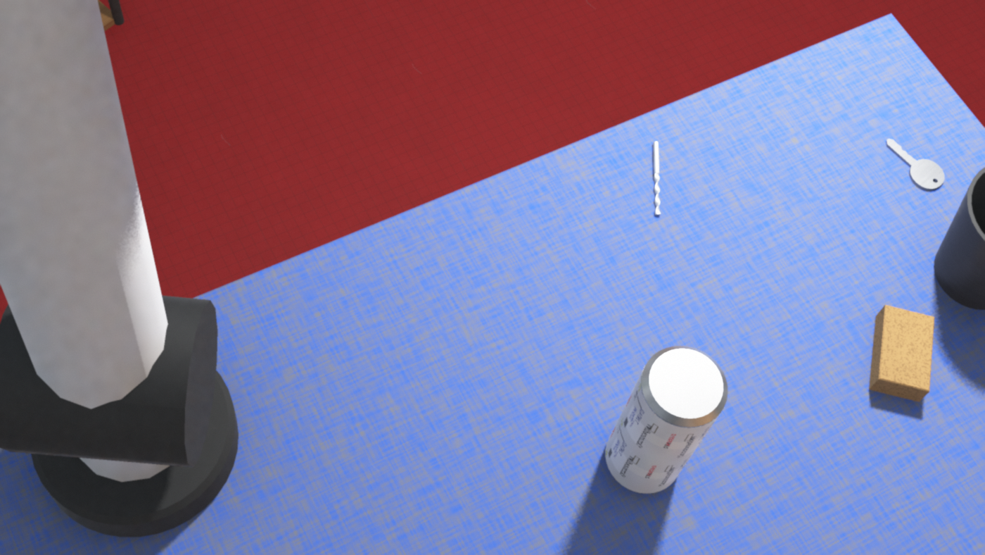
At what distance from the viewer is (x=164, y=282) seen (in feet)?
5.580

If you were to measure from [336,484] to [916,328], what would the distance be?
16.99 inches

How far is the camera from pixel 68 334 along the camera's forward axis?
0.632 metres

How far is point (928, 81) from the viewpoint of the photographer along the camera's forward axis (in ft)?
3.458

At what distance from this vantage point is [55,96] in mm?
500

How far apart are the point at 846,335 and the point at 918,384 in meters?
0.064

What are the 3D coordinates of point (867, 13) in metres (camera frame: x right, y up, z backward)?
(0.607, 0.426, -2.040)

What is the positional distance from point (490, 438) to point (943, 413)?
330mm

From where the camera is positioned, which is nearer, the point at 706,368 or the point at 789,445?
the point at 706,368

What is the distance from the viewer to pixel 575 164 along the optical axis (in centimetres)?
98.2

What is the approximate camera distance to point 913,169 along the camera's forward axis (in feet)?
3.304

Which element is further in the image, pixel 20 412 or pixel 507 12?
pixel 507 12

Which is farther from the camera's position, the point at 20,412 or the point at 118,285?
the point at 20,412

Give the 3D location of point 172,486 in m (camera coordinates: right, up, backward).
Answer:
(-0.202, -0.132, -0.799)

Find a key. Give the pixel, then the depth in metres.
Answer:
(919, 169), 1.008 metres

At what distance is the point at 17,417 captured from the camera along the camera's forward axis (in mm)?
698

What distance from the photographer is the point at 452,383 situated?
2.910 feet

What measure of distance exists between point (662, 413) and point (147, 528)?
13.14 inches
